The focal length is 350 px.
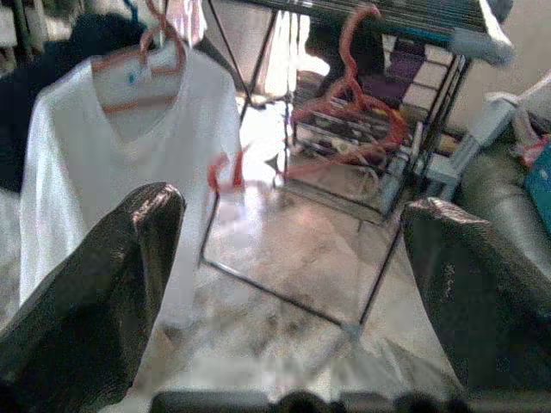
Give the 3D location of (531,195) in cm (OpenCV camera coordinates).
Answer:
(81.1, -2.0, 109.9)

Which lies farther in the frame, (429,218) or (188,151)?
(188,151)

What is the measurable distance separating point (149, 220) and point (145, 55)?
1.503 feet

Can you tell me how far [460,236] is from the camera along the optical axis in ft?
0.248

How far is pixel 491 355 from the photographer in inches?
2.68

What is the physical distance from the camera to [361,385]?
93.1cm

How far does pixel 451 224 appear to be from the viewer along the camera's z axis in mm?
79

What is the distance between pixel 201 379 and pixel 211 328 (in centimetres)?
15.1

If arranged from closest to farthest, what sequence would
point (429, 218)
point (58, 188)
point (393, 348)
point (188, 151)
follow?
point (429, 218)
point (58, 188)
point (188, 151)
point (393, 348)

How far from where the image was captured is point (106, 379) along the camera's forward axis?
0.069 m

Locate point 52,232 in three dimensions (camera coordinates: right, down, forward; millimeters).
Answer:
(-271, 37, 420)

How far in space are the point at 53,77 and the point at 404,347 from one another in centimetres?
110.0

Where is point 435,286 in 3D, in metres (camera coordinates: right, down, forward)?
(0.039, 0.021, 0.085)

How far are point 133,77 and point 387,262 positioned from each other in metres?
0.781

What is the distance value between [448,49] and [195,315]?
0.923 m

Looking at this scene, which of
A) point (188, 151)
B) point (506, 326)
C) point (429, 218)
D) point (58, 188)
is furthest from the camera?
point (188, 151)

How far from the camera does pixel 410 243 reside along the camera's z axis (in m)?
0.101

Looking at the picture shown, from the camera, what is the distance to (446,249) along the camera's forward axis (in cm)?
8.0

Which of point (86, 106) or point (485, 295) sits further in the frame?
point (86, 106)

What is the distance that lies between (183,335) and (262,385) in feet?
0.834

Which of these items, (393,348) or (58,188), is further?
(393,348)

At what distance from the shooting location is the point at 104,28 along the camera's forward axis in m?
0.451

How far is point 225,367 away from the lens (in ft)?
2.987
